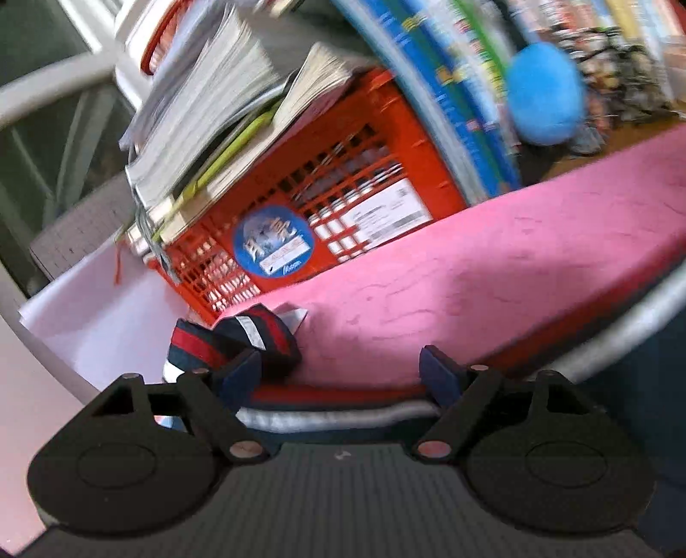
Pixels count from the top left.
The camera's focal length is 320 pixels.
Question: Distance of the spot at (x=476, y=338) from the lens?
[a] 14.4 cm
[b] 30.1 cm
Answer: a

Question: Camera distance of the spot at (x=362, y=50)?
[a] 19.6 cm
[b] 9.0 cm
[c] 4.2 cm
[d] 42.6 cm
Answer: a

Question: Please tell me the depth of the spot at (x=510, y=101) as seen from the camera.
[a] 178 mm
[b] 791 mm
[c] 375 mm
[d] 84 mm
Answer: a

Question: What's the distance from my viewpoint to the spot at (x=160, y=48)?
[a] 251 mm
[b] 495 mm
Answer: a

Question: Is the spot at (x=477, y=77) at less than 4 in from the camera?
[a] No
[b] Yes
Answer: a

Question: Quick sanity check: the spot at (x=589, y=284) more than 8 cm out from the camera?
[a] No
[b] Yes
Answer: b

